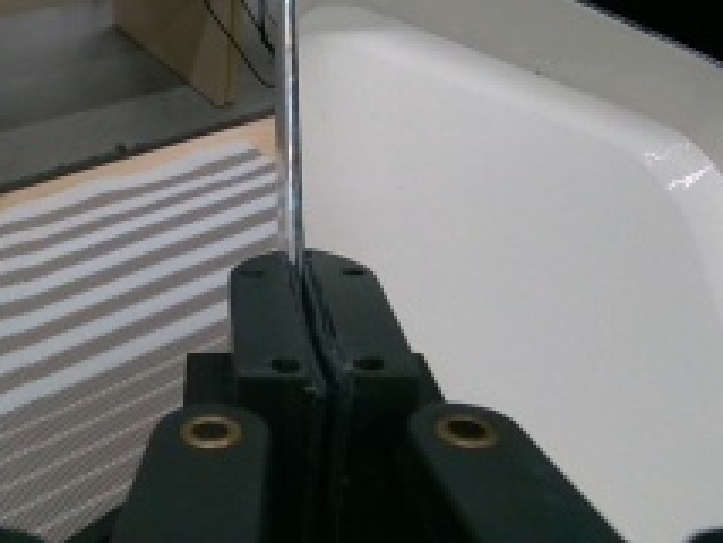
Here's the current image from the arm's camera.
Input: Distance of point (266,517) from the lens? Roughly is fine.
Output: Approximately 0.06 meters.
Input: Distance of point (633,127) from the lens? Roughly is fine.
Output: Approximately 0.26 meters.
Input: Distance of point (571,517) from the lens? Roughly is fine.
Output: Approximately 0.06 meters.
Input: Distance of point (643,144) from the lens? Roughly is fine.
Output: Approximately 0.26 meters.
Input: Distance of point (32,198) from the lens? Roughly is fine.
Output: Approximately 0.45 meters.
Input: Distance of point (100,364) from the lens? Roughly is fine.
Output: Approximately 0.35 meters.
